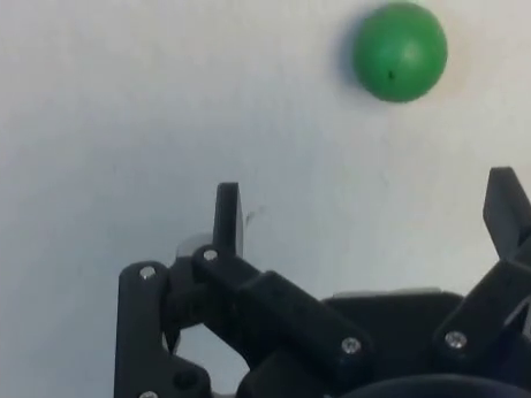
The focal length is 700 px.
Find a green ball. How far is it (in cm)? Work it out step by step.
Pixel: (401, 52)
Edges: (350, 52), (447, 52)
Size in pixels = 447 - 350 = 97 px
Actual size ≈ 4.4 cm
Distance from the camera = focal length × actual size / size in pixels = 700 × 4.4 / 97 = 31.8 cm
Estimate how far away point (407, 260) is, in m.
0.429
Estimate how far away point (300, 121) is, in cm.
37.5
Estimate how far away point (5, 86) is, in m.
0.372
